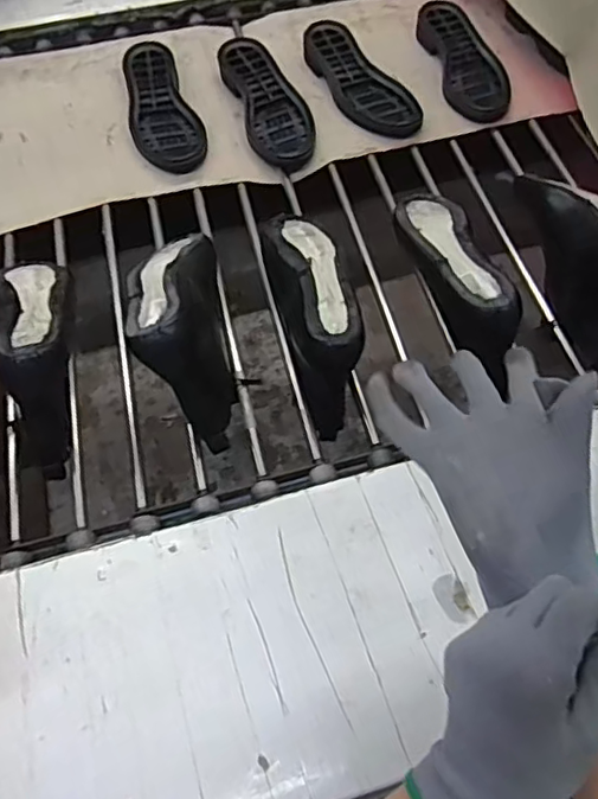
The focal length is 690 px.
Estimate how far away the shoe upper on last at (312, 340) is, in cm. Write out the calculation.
Edges: (271, 219), (336, 438)
Actual size: about 24.3 cm
Size in the image = sqrt((336 - 271)^2 + (438 - 219)^2) = 228 px
Distance = focal length * actual size / size in the image = 690 * 24.3 / 228 = 73.5 cm
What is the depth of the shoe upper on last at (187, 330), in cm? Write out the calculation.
Edges: (178, 238), (215, 454)
Actual size: about 21.7 cm
Size in the image = sqrt((215 - 178)^2 + (454 - 238)^2) = 219 px
Distance = focal length * actual size / size in the image = 690 * 21.7 / 219 = 68.4 cm
